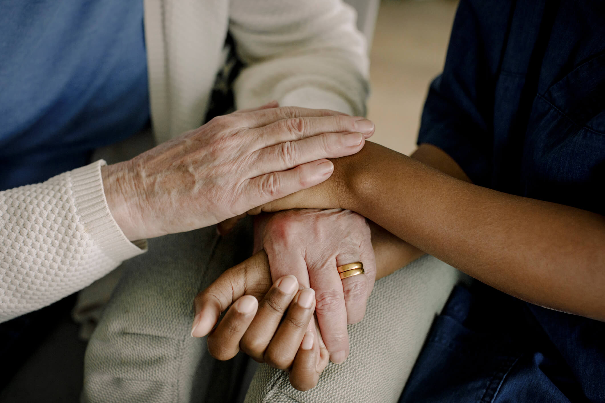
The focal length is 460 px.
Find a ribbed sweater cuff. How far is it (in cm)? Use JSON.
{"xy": [101, 214], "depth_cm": 34.4}
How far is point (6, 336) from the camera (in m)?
0.457
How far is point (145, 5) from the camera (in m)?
0.485
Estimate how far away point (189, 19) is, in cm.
48.8
